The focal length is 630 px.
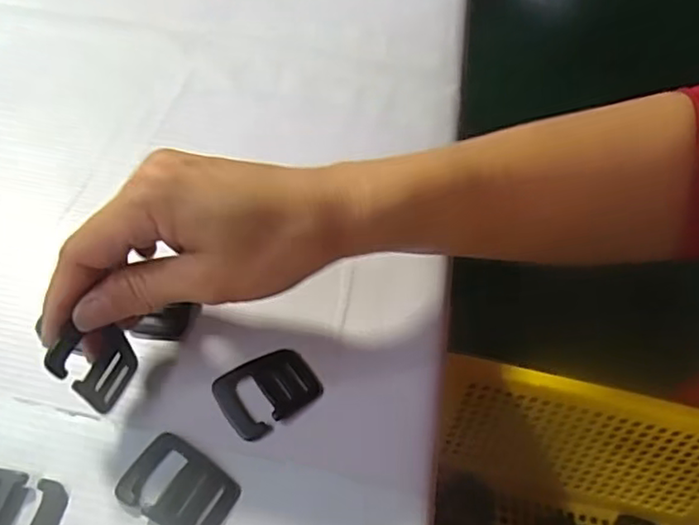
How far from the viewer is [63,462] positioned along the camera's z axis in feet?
0.82

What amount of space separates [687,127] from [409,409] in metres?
0.18

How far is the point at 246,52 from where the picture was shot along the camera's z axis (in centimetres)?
43.6

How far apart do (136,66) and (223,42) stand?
6.5 centimetres

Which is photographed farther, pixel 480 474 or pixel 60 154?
pixel 480 474

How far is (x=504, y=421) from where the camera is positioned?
0.41m

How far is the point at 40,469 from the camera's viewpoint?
0.25 meters

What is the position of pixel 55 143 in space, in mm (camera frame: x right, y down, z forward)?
(-175, -70, 363)

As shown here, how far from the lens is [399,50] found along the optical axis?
466 mm

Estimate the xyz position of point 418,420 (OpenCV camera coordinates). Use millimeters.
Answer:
(31, 71, 280)

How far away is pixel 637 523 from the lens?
1.427ft

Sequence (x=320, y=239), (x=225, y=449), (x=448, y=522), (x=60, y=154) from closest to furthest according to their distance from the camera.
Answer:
(x=320, y=239) < (x=225, y=449) < (x=60, y=154) < (x=448, y=522)

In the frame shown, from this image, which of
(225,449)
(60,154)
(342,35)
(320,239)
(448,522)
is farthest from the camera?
(342,35)

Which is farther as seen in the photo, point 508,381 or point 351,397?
point 508,381

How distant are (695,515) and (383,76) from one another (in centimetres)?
36.2

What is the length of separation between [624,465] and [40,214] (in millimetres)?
390

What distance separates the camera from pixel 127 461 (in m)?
0.25

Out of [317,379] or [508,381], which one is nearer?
[317,379]

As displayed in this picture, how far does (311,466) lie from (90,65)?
1.001ft

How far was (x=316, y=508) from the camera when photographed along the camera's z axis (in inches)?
9.88

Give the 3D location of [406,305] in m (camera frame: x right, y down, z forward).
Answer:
(0.029, 0.022, 0.325)

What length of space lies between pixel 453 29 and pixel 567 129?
8.71 inches

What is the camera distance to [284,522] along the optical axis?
24.6 centimetres
